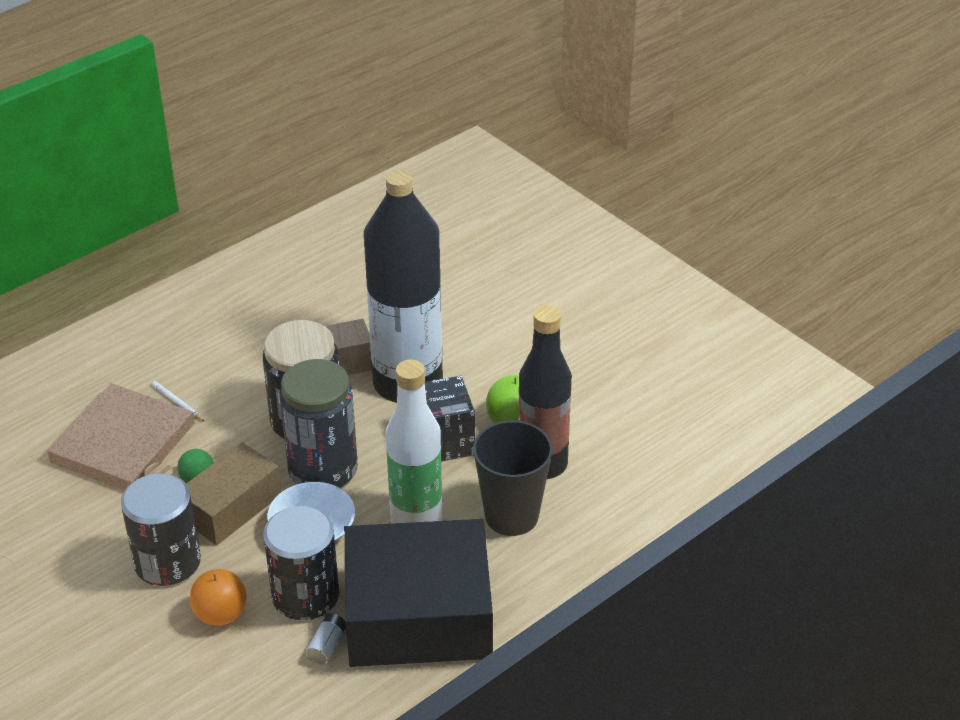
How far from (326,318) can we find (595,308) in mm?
352

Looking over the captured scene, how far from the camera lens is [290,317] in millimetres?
2201

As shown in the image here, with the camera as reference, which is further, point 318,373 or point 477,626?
point 318,373

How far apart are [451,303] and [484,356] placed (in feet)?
0.370

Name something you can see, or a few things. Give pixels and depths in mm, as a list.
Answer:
- pen [175, 399]: 2076 mm
- box [417, 592]: 1759 mm

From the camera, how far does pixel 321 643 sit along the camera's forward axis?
1.772 metres

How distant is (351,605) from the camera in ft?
5.731

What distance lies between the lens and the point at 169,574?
6.060 feet

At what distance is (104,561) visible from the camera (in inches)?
74.46

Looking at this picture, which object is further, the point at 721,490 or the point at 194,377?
the point at 194,377

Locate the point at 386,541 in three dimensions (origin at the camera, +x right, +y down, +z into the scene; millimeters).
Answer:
(-100, 195, 1812)

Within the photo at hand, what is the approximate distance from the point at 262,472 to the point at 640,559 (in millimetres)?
650

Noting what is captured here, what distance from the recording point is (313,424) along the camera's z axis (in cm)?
188.8

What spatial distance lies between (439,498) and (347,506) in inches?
4.27

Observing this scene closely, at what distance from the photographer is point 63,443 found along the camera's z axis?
200.0cm

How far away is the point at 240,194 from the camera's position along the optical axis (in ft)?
12.530

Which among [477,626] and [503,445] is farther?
[503,445]

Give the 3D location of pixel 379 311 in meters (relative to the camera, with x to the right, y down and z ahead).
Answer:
(-0.119, -0.057, 1.992)
